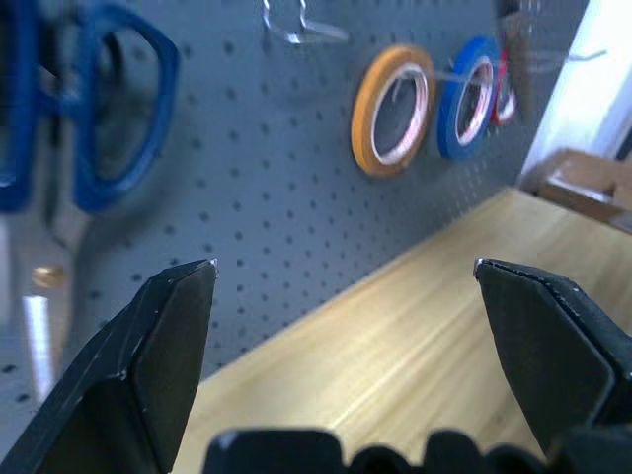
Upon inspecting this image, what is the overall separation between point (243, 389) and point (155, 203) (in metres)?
0.18

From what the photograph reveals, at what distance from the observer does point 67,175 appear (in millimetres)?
150

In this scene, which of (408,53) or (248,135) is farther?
(408,53)

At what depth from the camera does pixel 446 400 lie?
1.066 ft

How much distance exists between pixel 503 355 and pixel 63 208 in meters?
0.17

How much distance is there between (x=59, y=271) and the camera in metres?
0.17

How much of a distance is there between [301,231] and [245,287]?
64 millimetres

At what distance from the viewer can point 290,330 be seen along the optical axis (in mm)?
366

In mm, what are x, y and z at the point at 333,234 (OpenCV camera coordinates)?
(16, -4, 353)

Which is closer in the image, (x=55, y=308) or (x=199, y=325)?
(x=199, y=325)

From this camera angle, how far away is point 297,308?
0.37 metres

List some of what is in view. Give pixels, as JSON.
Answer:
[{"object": "blue tape", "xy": [472, 96]}]

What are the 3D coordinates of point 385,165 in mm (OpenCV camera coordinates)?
(61, -65, 342)

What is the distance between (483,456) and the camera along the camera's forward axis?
0.168ft

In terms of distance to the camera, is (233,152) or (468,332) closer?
(233,152)

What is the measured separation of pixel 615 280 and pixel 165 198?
1.746ft

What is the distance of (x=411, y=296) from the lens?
415mm

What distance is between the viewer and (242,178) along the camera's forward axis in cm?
25.2
